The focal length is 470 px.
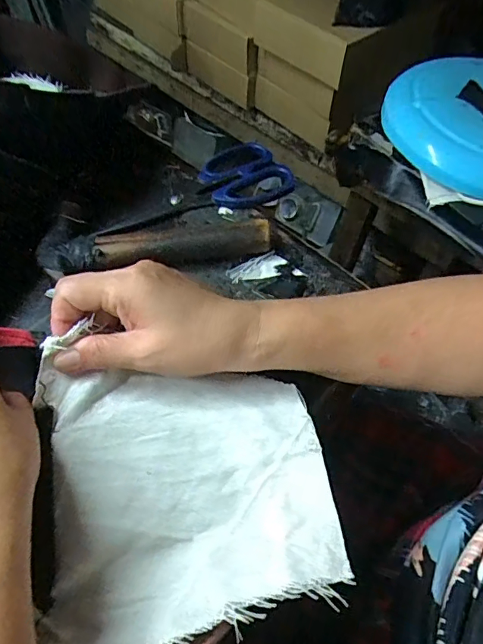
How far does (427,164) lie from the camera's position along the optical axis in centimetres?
60.6

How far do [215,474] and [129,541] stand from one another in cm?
5.7

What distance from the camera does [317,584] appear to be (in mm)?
229

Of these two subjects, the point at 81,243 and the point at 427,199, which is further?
the point at 427,199

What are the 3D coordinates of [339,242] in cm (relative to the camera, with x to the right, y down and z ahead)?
(17.1, -13.9, 82.0)

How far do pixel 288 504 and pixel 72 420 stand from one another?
0.135 m

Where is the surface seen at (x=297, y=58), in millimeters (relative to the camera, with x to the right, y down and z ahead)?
(99, -464, 825)

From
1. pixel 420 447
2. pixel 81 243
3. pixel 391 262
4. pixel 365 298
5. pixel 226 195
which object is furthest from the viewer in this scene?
pixel 391 262

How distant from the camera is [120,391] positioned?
0.955 feet

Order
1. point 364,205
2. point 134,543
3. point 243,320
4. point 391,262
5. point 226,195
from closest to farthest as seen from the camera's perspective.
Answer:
point 134,543
point 243,320
point 226,195
point 364,205
point 391,262

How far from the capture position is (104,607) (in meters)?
0.223

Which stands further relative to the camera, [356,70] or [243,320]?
[356,70]

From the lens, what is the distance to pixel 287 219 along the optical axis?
1074mm

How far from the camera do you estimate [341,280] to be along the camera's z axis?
38.6 centimetres

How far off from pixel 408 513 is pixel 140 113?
1.271m

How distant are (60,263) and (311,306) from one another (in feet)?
0.645

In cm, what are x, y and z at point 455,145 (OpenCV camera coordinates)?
(27.0, -22.2, 59.1)

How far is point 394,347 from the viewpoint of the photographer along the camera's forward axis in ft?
0.970

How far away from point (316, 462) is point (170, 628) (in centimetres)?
11.4

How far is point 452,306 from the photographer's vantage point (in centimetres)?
30.4

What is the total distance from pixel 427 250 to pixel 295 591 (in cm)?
78.3

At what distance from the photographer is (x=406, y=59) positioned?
76.4 centimetres
